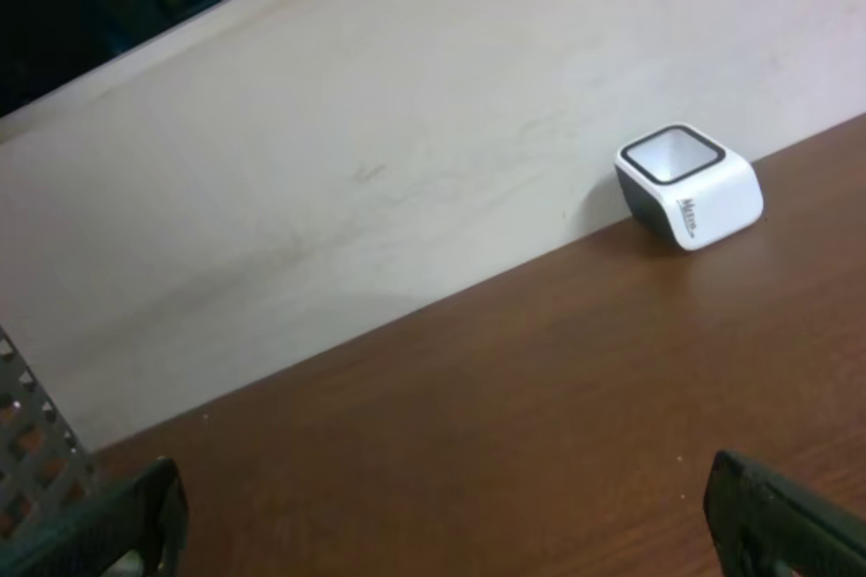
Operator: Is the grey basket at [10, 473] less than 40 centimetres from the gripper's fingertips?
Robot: Yes.
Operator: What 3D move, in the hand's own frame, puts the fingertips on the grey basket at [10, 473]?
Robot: Left: 23.6 centimetres; down: 13.8 centimetres; forward: 14.0 centimetres.
